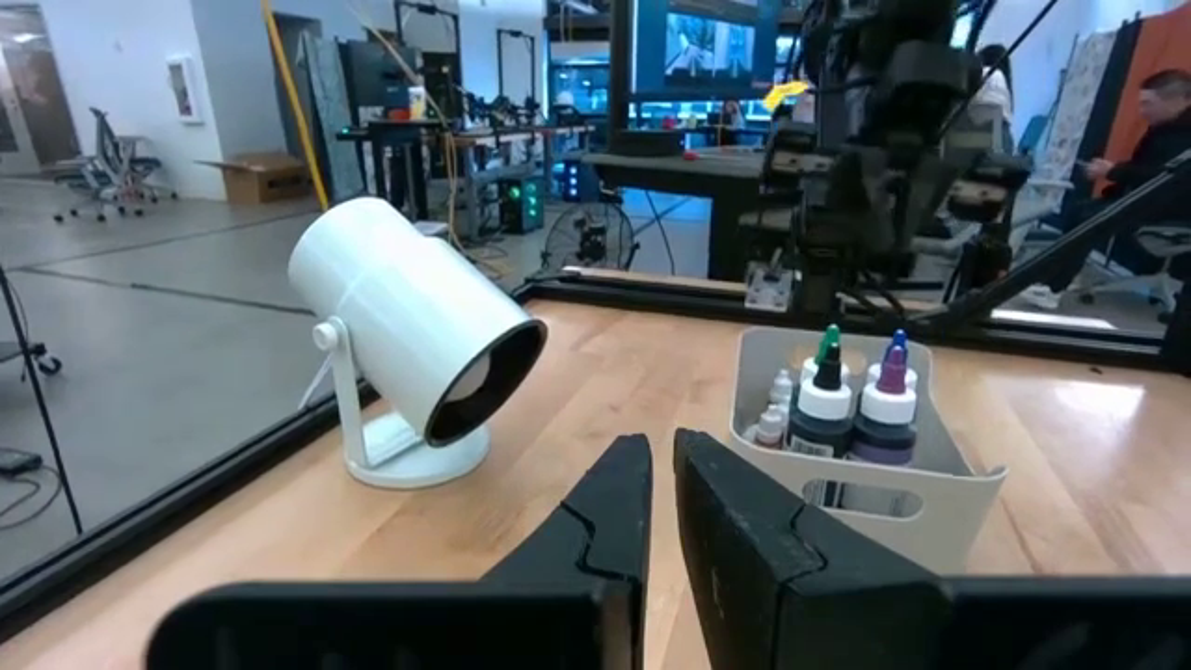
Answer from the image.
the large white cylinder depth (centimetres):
36.6
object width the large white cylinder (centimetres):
15.9
